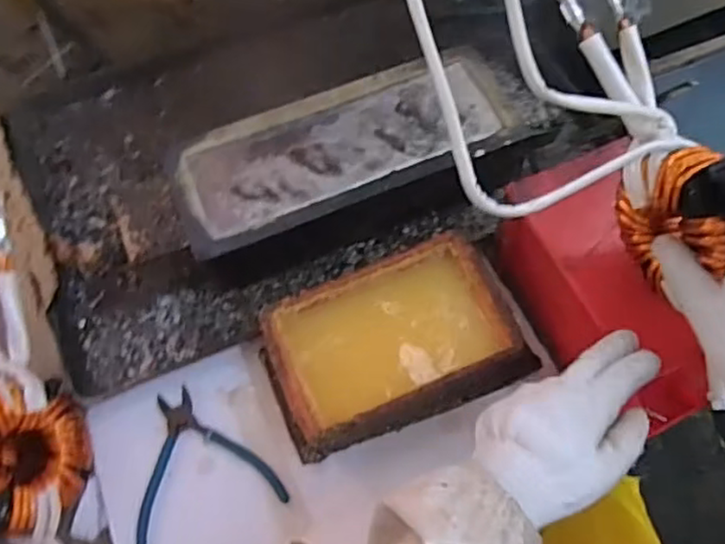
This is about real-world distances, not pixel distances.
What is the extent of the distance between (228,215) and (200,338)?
122 millimetres

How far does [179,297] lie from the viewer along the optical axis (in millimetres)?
696

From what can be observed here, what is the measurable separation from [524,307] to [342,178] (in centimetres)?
21.3

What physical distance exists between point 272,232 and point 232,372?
0.444 ft

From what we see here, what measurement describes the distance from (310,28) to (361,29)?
6.8 centimetres

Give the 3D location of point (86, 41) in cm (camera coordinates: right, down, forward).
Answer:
(-34.7, -29.3, 88.8)

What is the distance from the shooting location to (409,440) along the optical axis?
64.9cm

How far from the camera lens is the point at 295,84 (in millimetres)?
817

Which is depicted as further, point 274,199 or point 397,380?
point 397,380

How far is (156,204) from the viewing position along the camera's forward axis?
66.6 centimetres

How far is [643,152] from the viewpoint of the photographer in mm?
464

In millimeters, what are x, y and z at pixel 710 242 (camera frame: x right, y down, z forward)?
(229, -19, 431)

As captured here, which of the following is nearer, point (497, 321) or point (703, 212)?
point (703, 212)

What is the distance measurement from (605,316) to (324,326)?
289 mm

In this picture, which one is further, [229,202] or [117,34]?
[117,34]

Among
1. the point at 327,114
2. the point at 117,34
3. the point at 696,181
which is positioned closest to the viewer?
the point at 696,181

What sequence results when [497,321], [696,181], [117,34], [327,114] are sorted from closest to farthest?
[696,181] < [497,321] < [327,114] < [117,34]

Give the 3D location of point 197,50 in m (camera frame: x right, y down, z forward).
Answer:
(-0.205, -0.278, 0.867)

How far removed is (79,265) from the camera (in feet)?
2.266

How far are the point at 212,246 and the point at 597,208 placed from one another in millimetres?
343

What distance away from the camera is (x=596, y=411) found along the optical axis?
415mm

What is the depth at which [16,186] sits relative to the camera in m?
0.724

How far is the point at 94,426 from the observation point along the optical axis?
2.077 feet
